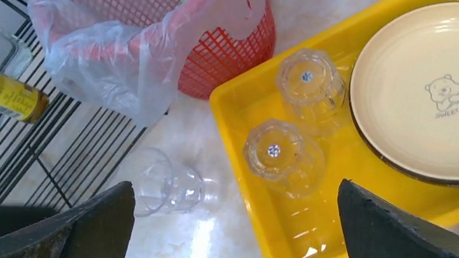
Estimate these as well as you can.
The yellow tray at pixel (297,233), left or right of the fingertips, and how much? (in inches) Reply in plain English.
The side-to-side move that centers the gripper on the yellow tray at pixel (297,233) is 2.6 in to the right.
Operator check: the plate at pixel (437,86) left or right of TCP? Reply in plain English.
To bring the tool in line with the plate at pixel (437,86), nudge it right.
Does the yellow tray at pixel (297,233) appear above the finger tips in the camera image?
No.
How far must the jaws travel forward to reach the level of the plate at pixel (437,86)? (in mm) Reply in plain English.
The approach-axis offset between the TCP and the plate at pixel (437,86) is 213 mm.
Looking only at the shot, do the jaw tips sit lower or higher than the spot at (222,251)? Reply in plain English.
In the shot, the jaw tips appear higher than the spot at (222,251).
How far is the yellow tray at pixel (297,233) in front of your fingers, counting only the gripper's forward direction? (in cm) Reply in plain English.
Along the gripper's pointing direction, the yellow tray at pixel (297,233) lies ahead of the fingertips by 10.0 cm.
